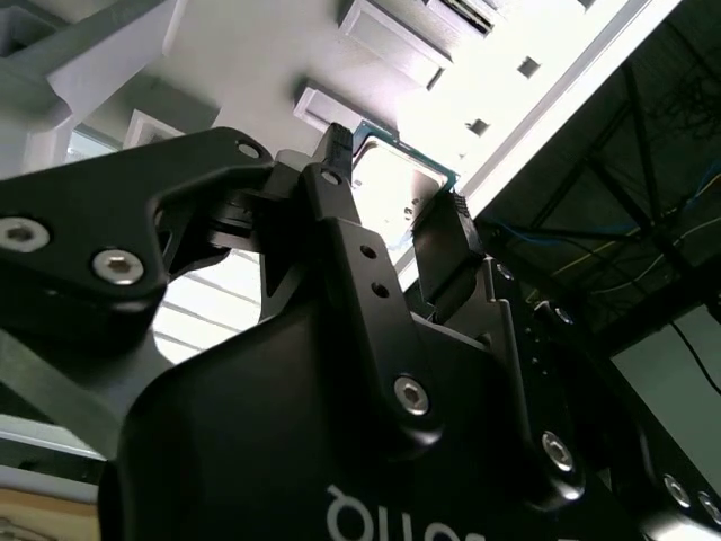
Less than 20cm between the lens and the surface at (x=205, y=214)? Write 1 for yes and 0 for no.

1

From the camera, how far is the surface at (x=593, y=506), in cm?

~7.9cm

Seen from the camera, which is farther off, the surface at (x=448, y=397) or the surface at (x=149, y=389)?

the surface at (x=448, y=397)

